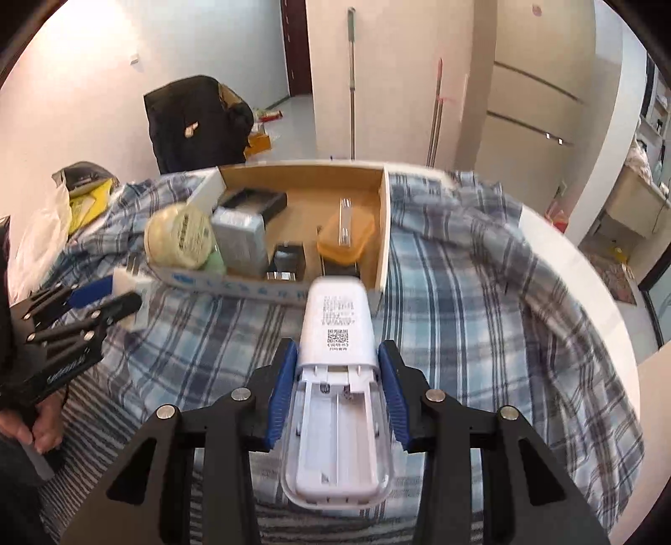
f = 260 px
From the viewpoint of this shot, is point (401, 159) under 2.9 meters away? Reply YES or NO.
YES.
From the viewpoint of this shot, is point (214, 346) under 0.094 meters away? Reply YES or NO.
NO.
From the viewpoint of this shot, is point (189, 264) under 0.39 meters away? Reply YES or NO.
YES.
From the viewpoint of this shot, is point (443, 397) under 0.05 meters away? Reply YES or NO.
NO.
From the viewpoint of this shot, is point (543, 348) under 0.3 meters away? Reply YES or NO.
YES.
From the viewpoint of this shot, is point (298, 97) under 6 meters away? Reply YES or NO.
YES.
